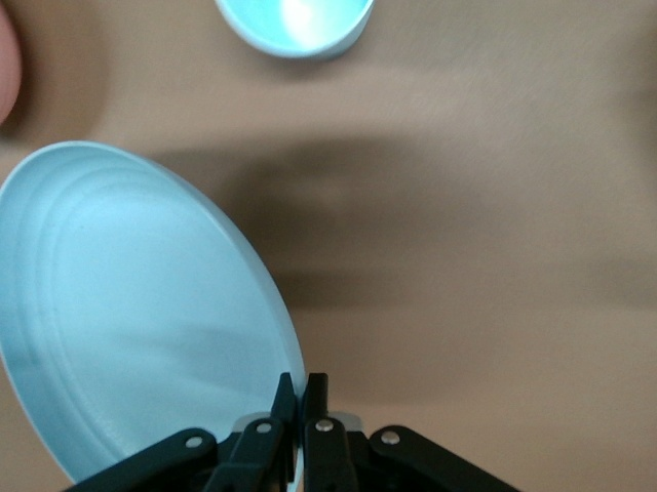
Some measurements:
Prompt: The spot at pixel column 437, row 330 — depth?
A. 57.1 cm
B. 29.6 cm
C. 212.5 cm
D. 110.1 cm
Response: B

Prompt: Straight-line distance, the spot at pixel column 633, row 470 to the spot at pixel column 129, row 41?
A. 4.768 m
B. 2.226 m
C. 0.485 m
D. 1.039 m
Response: C

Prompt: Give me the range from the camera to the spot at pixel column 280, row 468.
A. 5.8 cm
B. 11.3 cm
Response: B

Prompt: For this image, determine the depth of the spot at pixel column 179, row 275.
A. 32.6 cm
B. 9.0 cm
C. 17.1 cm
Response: C

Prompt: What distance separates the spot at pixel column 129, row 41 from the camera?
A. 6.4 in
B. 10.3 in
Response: B

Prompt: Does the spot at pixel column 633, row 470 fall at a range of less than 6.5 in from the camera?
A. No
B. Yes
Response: A

